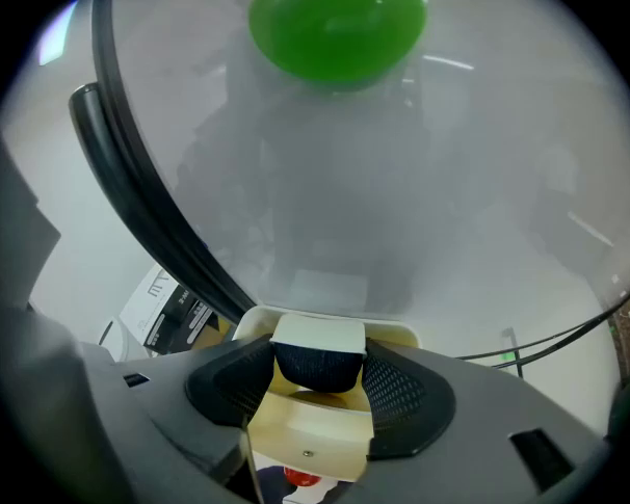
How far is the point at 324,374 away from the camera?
8.5 centimetres

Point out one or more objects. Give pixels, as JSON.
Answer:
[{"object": "whiteboard box", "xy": [152, 306]}, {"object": "blue-felt eraser", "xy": [318, 350]}]

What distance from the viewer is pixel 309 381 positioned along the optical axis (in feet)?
0.286

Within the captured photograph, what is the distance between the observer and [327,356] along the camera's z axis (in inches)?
3.32

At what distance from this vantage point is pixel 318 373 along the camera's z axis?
0.086 m
